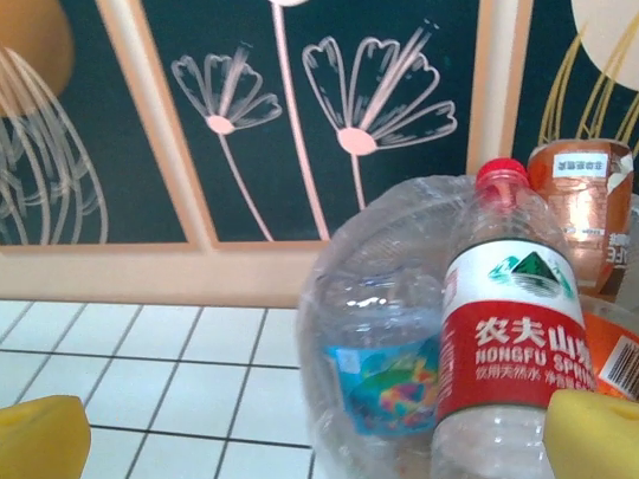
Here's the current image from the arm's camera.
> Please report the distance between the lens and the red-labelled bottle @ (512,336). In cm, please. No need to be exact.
19
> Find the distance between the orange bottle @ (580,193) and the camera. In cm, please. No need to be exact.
27
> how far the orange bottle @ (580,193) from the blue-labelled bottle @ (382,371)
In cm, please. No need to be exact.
15
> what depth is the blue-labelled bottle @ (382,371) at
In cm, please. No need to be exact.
23
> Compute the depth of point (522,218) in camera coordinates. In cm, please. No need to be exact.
25
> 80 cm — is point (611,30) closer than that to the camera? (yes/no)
yes
